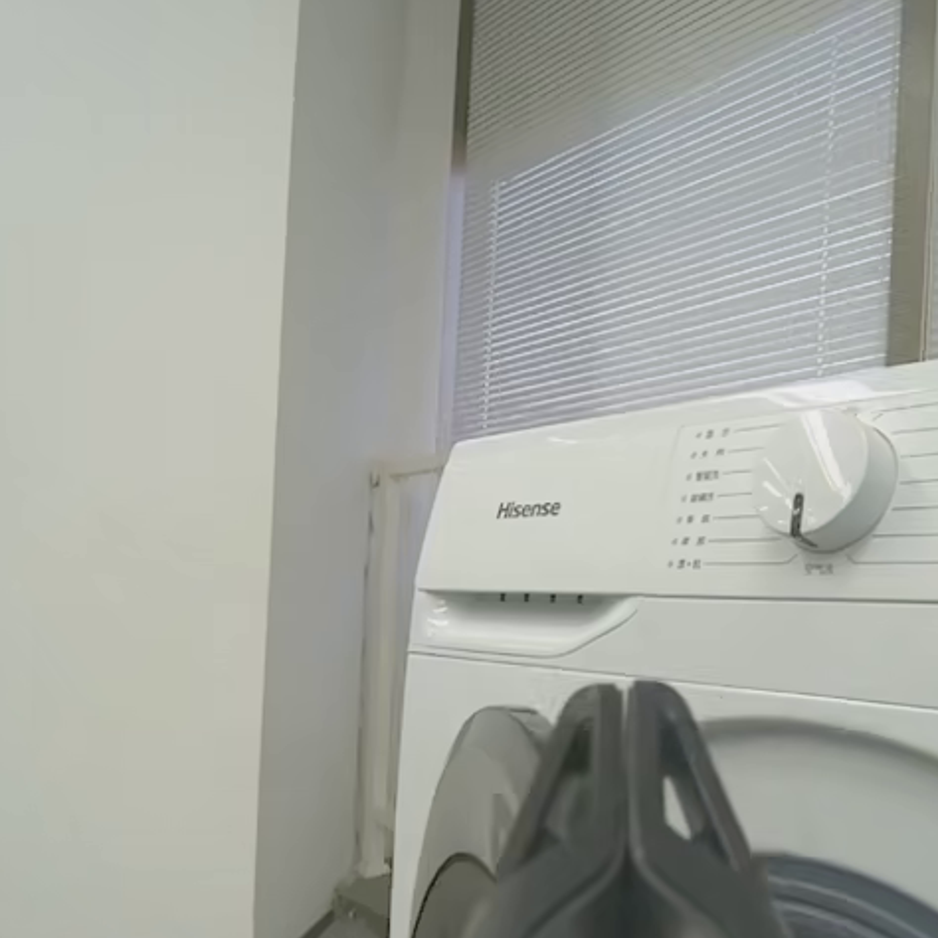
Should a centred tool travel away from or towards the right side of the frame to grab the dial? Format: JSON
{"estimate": "towards"}
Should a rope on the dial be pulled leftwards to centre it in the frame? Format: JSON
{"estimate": "yes"}
